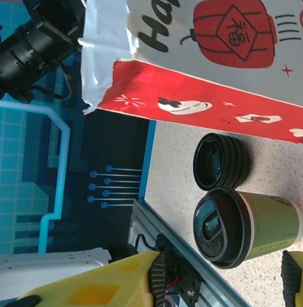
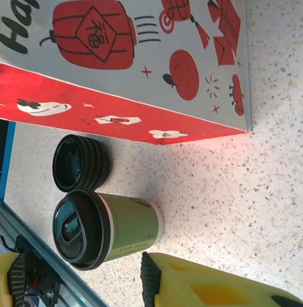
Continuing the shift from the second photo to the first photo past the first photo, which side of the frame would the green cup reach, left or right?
Right
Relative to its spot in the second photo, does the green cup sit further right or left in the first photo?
Right
